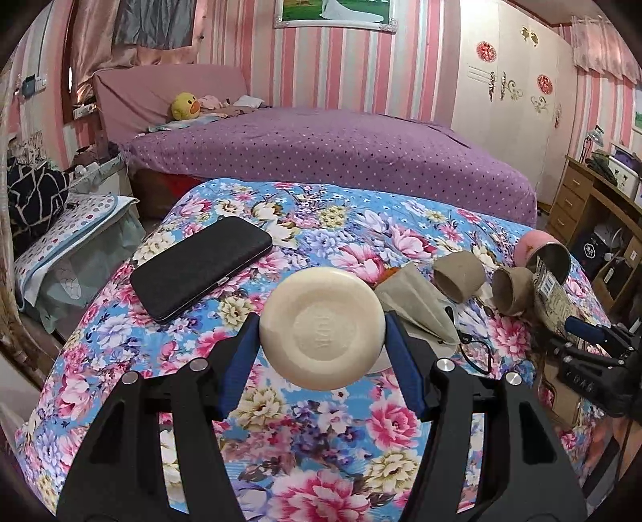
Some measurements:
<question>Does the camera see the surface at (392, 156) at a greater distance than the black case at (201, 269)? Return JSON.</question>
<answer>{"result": true}</answer>
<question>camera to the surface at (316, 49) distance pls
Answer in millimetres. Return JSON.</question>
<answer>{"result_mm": 2018}</answer>
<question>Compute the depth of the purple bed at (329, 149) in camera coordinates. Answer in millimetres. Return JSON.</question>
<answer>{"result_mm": 848}</answer>
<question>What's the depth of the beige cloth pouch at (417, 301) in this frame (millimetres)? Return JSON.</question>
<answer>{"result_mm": 180}</answer>
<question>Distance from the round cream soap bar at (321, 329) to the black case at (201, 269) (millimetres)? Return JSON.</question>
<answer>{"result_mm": 164}</answer>
